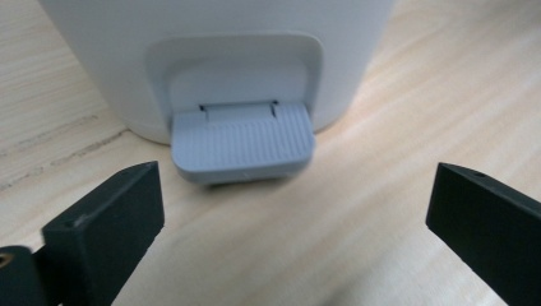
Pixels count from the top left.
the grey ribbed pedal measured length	7 cm
